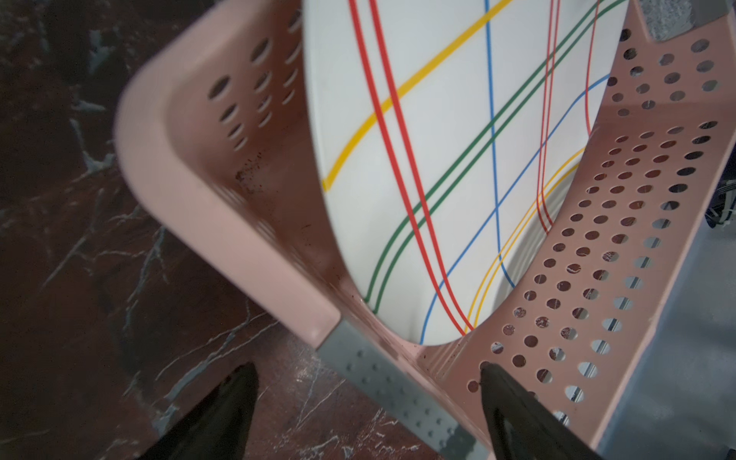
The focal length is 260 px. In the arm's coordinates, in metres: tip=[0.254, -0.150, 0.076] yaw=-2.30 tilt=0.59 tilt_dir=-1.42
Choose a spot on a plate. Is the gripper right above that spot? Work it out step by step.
Plate: at (438, 159)
Going straight down, the gripper lands at: (367, 374)
Error right in the image ≈ 0.027 m
Error up in the image ≈ 0.075 m
Image right, in the arm's axes = (cos(yaw), sin(yaw)) = (cos(-2.30), sin(-2.30)) = (-0.666, -0.746)
Image up, in the arm's axes = (-sin(yaw), cos(yaw)) = (0.746, -0.666)
Move = error right * image right + error up * image up = 0.027 * (-0.666, -0.746) + 0.075 * (0.746, -0.666) = (0.038, -0.070) m
Goal = tip + move = (0.254, -0.150) + (0.038, -0.070) = (0.292, -0.220) m
Distance to move = sqrt(0.038^2 + (-0.070)^2) = 0.080 m
Lined up (within 0.02 m)? 0.080 >= 0.02, so no
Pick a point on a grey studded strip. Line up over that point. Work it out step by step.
Grey studded strip: at (398, 390)
Going straight down, the gripper lands at: (367, 374)
Error right in the image ≈ 0.001 m
Error up in the image ≈ 0.006 m (measured in the arm's xy plane; from this camera angle, the point appears below the landing spot)
Image right, in the arm's axes = (cos(yaw), sin(yaw)) = (cos(-2.30), sin(-2.30)) = (-0.666, -0.746)
Image up, in the arm's axes = (-sin(yaw), cos(yaw)) = (0.746, -0.666)
Move = error right * image right + error up * image up = 0.001 * (-0.666, -0.746) + 0.006 * (0.746, -0.666) = (0.004, -0.005) m
Goal = tip + move = (0.254, -0.150) + (0.004, -0.005) = (0.258, -0.155) m
Distance to move = sqrt(0.004^2 + (-0.005)^2) = 0.006 m
Lined up to begin with (within 0.02 m)? 0.006 < 0.02, so yes
